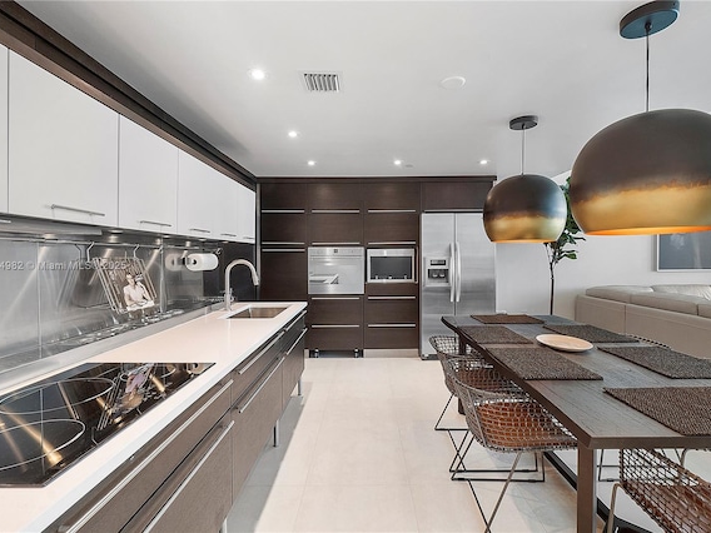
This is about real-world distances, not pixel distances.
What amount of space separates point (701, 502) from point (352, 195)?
4.56 meters

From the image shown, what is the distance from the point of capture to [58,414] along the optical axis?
3.84 feet

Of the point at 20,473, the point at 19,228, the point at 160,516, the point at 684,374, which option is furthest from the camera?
the point at 684,374

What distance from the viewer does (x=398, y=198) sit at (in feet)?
16.9

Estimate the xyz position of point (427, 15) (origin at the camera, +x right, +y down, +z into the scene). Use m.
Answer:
(0.33, -1.13, 1.66)

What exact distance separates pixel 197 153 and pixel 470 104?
6.57ft

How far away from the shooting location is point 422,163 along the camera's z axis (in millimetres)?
4407

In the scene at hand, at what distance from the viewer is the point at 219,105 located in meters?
2.69

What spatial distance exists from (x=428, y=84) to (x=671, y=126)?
1.44m

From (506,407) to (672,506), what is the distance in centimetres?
94

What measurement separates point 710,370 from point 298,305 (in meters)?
2.90

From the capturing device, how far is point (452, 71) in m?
2.17

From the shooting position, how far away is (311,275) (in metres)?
5.21

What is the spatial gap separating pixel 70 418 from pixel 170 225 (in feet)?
4.48

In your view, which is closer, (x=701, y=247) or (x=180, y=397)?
(x=180, y=397)

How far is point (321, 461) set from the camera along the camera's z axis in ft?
8.40

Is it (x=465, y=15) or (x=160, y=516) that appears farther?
(x=465, y=15)

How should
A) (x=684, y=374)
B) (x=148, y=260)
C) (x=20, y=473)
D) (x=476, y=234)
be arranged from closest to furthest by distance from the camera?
1. (x=20, y=473)
2. (x=684, y=374)
3. (x=148, y=260)
4. (x=476, y=234)

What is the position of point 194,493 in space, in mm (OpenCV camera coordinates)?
(-583, 827, 1370)

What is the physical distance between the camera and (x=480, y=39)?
184cm

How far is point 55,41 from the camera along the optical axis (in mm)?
1736

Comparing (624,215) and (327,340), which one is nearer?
(624,215)

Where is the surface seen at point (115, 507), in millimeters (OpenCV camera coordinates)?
(-608, 613, 963)
